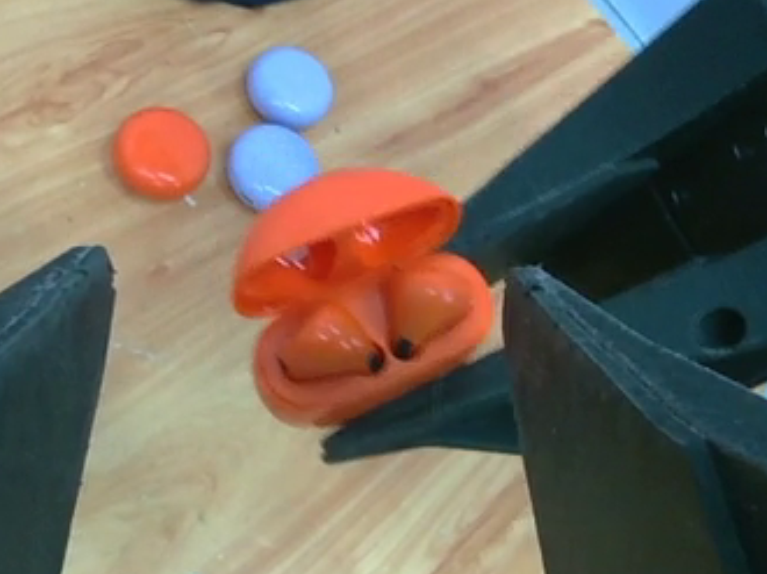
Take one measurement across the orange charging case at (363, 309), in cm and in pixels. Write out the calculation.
Real size ≈ 4.4 cm
Edges: (316, 179), (395, 397)
Size in the image = √((395 − 316)² + (397 − 179)²) = 232 px
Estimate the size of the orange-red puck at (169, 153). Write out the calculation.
Real size ≈ 4.8 cm
Edges: (115, 153), (210, 153)
Size in the image = 210 − 115 = 95 px
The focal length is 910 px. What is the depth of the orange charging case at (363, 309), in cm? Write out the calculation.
Depth = focal length × real size / size in the image = 910 × 4.4 / 232 = 17.3 cm
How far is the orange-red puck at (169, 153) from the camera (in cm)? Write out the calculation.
Depth = focal length × real size / size in the image = 910 × 4.8 / 95 = 46.0 cm
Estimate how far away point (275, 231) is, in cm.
16.6
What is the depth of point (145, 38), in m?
0.503
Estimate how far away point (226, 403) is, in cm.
42.5
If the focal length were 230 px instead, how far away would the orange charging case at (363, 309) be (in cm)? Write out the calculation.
Depth = focal length × real size / size in the image = 230 × 4.4 / 232 = 4.4 cm
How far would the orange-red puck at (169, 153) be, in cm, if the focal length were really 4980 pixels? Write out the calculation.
Depth = focal length × real size / size in the image = 4980 × 4.8 / 95 = 251.6 cm
